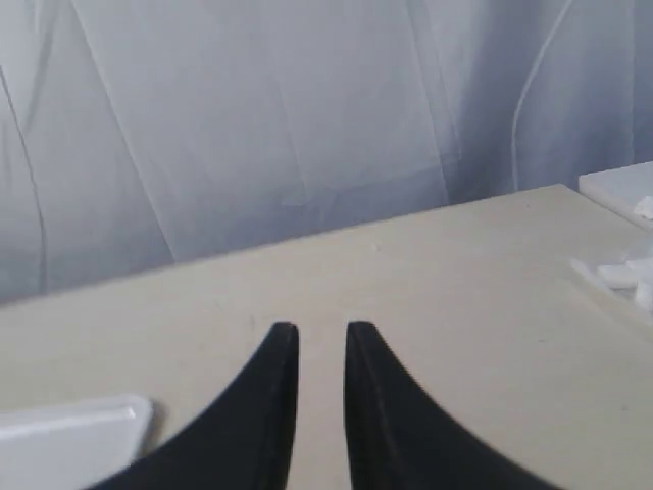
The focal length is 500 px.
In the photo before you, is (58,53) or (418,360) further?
(58,53)

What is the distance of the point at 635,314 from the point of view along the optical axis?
435mm

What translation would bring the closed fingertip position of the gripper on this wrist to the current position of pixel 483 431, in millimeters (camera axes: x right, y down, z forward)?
(112, 115, 238)

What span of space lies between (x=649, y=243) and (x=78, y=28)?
29.76 inches

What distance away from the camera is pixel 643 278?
0.45m

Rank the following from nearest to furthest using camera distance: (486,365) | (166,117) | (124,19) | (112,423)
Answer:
(486,365) < (112,423) < (124,19) < (166,117)

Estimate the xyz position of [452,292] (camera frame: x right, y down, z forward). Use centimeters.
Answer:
(13.2, 7.2, 52.3)

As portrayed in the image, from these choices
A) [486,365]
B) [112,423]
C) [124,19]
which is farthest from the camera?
[124,19]

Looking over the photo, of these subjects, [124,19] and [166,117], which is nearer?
[124,19]

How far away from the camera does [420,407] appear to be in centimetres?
8.1

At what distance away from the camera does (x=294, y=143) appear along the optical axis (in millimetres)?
783

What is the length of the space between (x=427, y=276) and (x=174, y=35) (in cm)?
48.4

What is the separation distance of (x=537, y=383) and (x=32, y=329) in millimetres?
591

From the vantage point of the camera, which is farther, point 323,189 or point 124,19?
point 323,189

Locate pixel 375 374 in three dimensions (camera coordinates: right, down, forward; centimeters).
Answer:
(0.9, 2.7, 9.1)

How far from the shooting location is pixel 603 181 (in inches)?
26.49

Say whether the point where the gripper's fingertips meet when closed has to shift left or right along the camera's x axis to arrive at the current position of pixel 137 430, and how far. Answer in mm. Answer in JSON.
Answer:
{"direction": "left", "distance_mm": 157}

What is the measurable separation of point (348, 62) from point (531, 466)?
1.888 ft

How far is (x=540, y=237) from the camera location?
1.945 ft

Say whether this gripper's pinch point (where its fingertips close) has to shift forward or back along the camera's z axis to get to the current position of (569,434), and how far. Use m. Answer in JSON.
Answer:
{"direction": "forward", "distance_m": 0.221}

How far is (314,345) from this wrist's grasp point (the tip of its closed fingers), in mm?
378

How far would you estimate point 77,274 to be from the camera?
869 mm

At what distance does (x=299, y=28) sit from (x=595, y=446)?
1.998 feet

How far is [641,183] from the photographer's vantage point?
645mm

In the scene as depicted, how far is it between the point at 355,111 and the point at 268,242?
0.26 m

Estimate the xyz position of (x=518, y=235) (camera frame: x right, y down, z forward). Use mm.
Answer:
(232, 14, 606)

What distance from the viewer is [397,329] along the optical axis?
484mm
